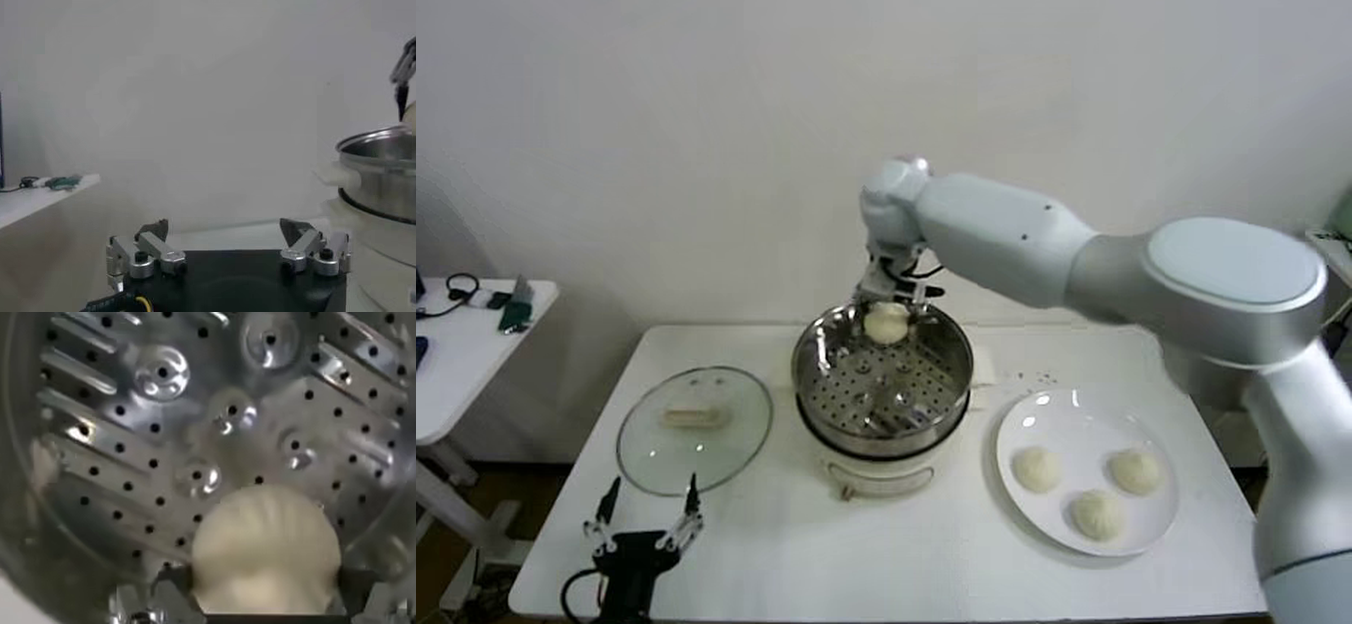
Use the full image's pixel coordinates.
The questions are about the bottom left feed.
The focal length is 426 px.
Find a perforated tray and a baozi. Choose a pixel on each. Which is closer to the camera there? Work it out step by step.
Perforated tray: at (215, 390), depth ≈ 27.9 cm
Baozi: at (267, 549), depth ≈ 22.4 cm
Compare the depths: 22.4 < 27.9
Closer to the camera: baozi
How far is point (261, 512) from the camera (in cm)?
23.0
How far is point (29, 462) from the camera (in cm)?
27.8
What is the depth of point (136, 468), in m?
0.289
